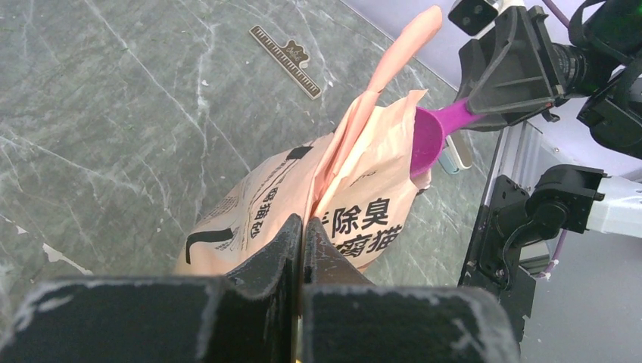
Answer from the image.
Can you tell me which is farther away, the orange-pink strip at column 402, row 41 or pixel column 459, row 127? pixel column 459, row 127
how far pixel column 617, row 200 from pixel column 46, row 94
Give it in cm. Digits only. 67
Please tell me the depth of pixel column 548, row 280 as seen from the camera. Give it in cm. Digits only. 53
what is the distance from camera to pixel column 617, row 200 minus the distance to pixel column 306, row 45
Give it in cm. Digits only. -16
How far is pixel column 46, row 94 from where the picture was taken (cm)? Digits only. 36
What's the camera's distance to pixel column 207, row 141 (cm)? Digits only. 41
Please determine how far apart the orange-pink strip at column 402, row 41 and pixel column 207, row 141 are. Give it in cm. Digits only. 31
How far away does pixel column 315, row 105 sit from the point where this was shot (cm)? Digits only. 50
